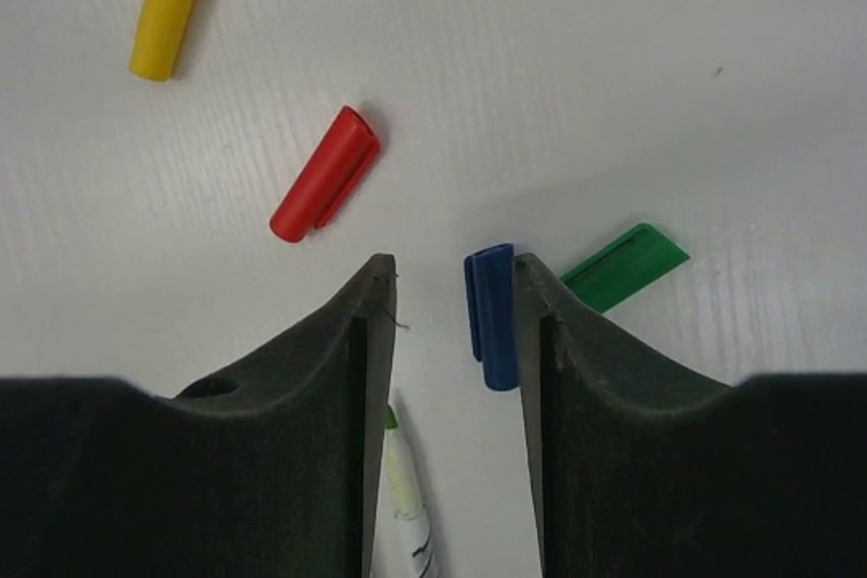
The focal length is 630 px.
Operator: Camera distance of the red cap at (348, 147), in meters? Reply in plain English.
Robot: The red cap at (348, 147) is at a depth of 0.171 m.
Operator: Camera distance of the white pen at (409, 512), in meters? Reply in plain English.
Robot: The white pen at (409, 512) is at a depth of 0.192 m.
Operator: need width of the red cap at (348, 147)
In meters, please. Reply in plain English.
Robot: A gripper closing on the red cap at (348, 147) needs an opening of about 0.014 m.
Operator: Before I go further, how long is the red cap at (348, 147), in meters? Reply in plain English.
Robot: The object referred to as the red cap at (348, 147) is roughly 0.041 m long.
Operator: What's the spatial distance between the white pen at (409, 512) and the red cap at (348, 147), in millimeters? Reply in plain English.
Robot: Between the white pen at (409, 512) and the red cap at (348, 147), the distance is 113 mm.
